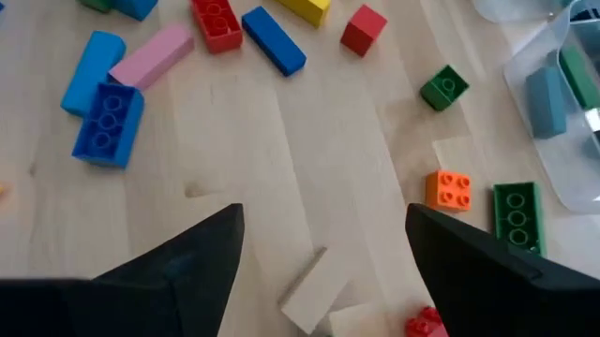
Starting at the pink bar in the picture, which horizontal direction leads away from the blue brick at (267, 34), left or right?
left
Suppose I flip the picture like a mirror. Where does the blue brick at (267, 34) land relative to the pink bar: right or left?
left
